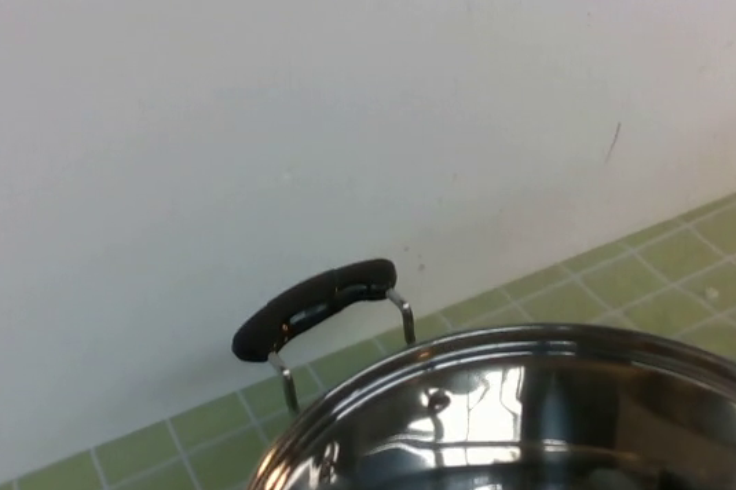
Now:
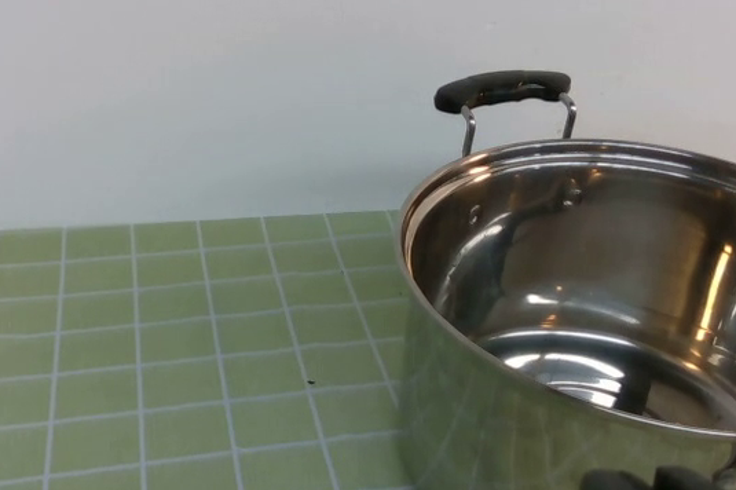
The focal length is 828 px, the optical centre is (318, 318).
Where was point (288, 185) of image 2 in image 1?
[112, 405]
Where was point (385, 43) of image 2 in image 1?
[172, 234]
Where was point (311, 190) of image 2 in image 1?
[143, 401]
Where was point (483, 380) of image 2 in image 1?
out of view
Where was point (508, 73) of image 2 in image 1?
[314, 281]
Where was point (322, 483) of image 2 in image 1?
out of view
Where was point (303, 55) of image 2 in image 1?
[76, 276]
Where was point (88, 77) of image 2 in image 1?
out of view
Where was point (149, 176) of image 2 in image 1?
out of view
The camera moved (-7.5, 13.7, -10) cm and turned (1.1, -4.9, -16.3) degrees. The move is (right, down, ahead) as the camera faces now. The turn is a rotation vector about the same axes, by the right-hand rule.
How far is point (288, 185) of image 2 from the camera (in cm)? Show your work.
In image 1: (112, 405)
Lens distortion: small
Without the rotation = (112, 405) rotated by (-1.1, 4.9, 16.3) degrees = (167, 369)
Parallax in y = 369 - 185 = 184 px
Pixels from centre = 369 - 318 = 51 px
Depth = (focal length · move down - pixels from centre · move ahead) / parallax = (828 · 13.7 - 51 · (-10)) / 184 = (11343.6 - (-510)) / 184 = 11853.6 / 184 = 64.4 cm
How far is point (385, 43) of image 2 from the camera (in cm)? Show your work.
In image 1: (172, 234)
Lens distortion: small
Without the rotation = (172, 234) rotated by (-1.1, 4.9, 16.3) degrees = (270, 223)
Parallax in y = 223 - 43 = 180 px
Pixels from centre = 223 - 318 = -95 px
Depth = (focal length · move down - pixels from centre · move ahead) / parallax = (828 · 13.7 - (-95) · (-10)) / 180 = (11343.6 - 950) / 180 = 10393.6 / 180 = 57.7 cm
